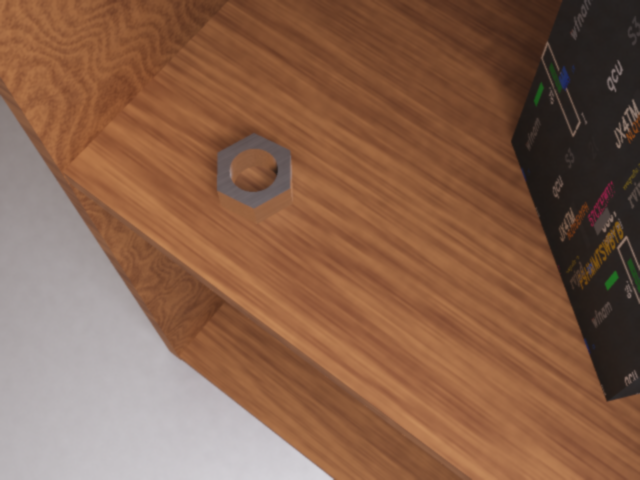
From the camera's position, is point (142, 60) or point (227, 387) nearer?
point (142, 60)

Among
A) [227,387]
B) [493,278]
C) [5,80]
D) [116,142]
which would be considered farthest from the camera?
[227,387]

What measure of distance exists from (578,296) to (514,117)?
7.6 centimetres

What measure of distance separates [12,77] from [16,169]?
38.0 centimetres

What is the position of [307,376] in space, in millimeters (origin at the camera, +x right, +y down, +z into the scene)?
(-8, 86, 567)

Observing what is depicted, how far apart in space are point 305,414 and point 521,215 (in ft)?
0.904

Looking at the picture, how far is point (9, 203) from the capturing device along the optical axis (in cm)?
62.8

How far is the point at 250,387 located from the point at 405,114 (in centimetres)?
27.7

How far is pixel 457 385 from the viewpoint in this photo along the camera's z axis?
29.9 cm

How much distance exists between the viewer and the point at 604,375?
0.291 meters

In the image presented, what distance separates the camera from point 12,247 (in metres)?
0.615

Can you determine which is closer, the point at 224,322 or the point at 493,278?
the point at 493,278

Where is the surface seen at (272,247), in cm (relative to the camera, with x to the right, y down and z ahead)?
(-1.7, 0.3, 31.9)

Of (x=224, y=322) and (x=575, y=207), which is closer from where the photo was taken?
(x=575, y=207)

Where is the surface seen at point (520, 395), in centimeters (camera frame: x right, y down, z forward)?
(6.6, 5.1, 29.7)

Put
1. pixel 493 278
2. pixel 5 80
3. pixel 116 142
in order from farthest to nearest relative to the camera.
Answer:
pixel 116 142, pixel 493 278, pixel 5 80

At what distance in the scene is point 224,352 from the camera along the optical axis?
22.59 inches

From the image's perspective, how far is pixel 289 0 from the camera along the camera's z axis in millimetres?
359

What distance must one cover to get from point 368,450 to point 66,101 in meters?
0.320

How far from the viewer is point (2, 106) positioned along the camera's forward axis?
65.8 cm

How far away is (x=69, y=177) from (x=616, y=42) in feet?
0.652

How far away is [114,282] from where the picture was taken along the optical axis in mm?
604

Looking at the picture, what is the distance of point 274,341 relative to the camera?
1.889 feet
